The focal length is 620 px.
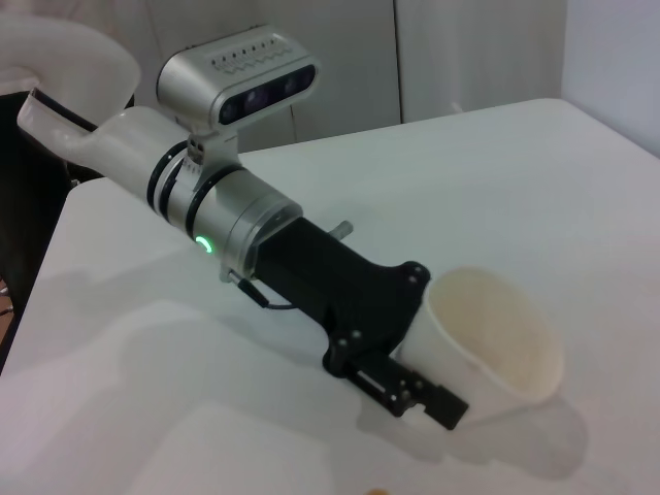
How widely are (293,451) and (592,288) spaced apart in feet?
0.855

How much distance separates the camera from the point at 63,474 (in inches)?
14.72

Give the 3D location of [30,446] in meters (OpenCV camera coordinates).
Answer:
(-0.192, 0.123, 0.395)

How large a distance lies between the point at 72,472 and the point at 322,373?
6.41 inches

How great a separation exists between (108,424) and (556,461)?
0.274 metres

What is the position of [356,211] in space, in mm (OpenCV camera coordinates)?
(19, -36, 607)

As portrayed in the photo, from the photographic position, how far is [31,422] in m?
0.412

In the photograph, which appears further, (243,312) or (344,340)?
(243,312)

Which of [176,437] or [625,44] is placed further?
[625,44]

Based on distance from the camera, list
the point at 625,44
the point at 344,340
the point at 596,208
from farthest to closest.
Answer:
the point at 625,44, the point at 596,208, the point at 344,340

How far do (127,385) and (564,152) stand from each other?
499mm

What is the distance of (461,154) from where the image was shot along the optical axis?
693 mm

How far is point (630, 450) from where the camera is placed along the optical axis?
0.356 metres

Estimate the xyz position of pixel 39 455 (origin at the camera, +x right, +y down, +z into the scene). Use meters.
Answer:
(-0.183, 0.127, 0.389)

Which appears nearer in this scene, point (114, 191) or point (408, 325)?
point (408, 325)

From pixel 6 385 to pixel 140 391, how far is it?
0.100 meters

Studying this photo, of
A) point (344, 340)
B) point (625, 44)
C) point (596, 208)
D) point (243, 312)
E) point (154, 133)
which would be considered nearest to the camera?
point (344, 340)

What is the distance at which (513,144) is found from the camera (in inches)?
27.63

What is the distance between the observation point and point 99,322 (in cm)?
49.5

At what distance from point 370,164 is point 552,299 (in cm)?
28.6

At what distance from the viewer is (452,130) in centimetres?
75.0

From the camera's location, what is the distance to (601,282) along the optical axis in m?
0.484

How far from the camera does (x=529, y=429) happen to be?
1.224 ft
